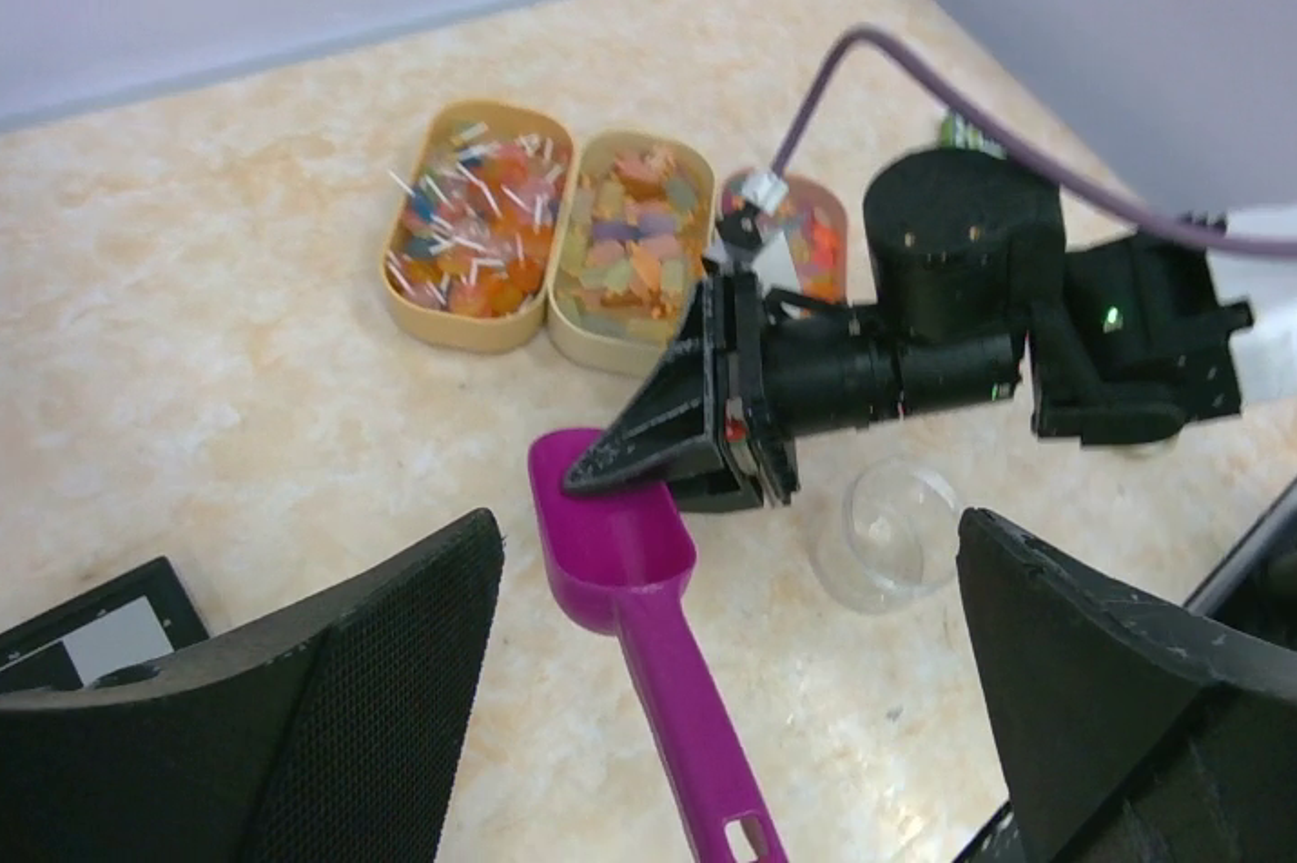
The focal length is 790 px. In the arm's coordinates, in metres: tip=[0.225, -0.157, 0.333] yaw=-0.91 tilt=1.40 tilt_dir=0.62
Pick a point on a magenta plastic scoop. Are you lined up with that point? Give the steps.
Magenta plastic scoop: pixel (617, 544)
Going straight down, the gripper lands at: (639, 683)
Offset right in the picture ≈ -0.007 m
Offset up in the picture ≈ 0.069 m
Picture right, in the arm's axes = (cos(yaw), sin(yaw)) = (cos(-0.91), sin(-0.91)) = (0.614, -0.790)
Picture up, in the arm's axes = (-sin(yaw), cos(yaw)) = (0.790, 0.614)
Move = offset right * picture right + offset up * picture up = -0.007 * (0.614, -0.790) + 0.069 * (0.790, 0.614) = (0.050, 0.048) m
Target = tip + move = (0.225, -0.157) + (0.050, 0.048) = (0.275, -0.109) m
Length of the move = sqrt(0.050^2 + 0.048^2) = 0.069 m
Lined up (within 0.02 m)? 0.069 >= 0.02, so no
